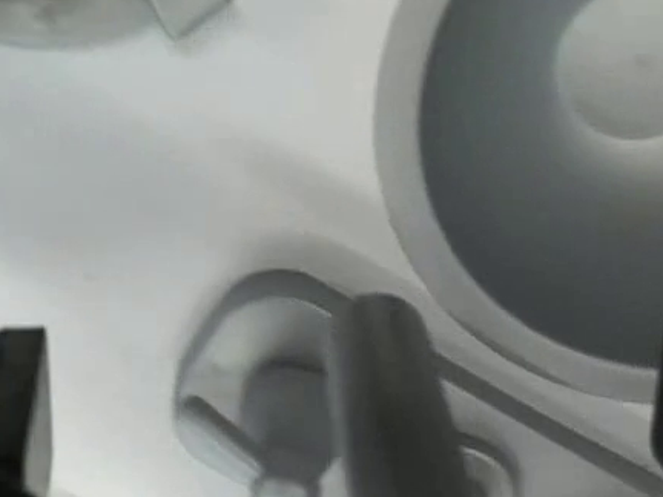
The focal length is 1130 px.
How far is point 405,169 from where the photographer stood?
0.31 m

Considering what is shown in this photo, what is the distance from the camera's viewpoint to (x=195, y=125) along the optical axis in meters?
0.32

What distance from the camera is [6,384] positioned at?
13.6cm

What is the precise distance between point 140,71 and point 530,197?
114 millimetres

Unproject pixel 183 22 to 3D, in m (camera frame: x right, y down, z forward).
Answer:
(-0.037, -0.056, 0.278)

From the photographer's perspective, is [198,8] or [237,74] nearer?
[198,8]

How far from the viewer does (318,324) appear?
0.32 meters

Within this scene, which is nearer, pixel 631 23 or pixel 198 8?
pixel 198 8

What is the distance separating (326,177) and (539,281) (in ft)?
0.22

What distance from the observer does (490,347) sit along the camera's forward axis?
1.095ft

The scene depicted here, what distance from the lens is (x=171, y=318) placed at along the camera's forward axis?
13.18 inches

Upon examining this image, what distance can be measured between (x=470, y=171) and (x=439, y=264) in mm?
27

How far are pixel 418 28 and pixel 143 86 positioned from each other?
7.7 cm

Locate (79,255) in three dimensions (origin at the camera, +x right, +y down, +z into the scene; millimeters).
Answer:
(-75, 2, 328)

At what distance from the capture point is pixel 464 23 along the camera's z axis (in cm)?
30.4

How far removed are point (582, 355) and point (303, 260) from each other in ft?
0.27

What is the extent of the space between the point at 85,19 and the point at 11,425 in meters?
0.20

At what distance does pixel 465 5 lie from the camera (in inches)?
11.88

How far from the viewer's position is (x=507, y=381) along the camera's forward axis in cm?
33.8

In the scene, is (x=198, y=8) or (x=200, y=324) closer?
(x=198, y=8)

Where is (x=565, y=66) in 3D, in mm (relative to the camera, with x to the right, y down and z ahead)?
(63, -50, 323)
